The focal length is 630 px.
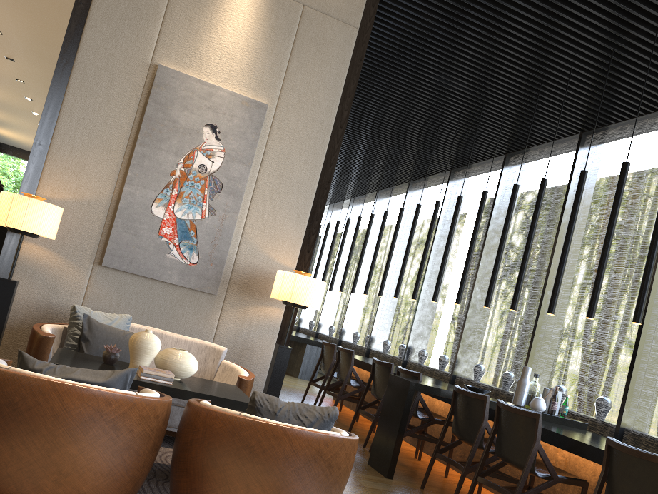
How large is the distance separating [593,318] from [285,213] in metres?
2.51

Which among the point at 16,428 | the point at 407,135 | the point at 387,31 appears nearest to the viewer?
the point at 16,428

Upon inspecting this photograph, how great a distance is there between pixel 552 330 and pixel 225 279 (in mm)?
4041

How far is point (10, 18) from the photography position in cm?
1012

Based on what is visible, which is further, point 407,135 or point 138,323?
point 407,135

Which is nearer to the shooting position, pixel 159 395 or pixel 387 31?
pixel 159 395

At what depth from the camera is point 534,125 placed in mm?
7595

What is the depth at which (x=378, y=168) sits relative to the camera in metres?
11.4

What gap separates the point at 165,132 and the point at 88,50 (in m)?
0.75

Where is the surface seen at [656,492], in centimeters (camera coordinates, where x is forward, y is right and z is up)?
(297, 158, -118)

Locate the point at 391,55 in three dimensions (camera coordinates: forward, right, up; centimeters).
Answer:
(679, 66, 201)

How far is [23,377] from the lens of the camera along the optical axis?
85.2 inches

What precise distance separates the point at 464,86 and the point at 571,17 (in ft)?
6.16

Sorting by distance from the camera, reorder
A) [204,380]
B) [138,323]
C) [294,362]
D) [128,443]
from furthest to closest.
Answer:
[294,362], [138,323], [204,380], [128,443]

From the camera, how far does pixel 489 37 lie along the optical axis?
5965 mm

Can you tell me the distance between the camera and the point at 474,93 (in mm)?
7207

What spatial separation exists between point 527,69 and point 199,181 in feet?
11.7

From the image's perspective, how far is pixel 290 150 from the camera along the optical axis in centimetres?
497

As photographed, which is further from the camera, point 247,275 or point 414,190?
point 414,190

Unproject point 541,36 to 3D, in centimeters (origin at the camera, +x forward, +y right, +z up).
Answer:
(566, 186, 185)

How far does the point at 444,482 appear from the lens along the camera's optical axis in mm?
5150

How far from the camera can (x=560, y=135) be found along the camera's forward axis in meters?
7.71

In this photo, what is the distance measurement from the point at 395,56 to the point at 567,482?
4609 mm
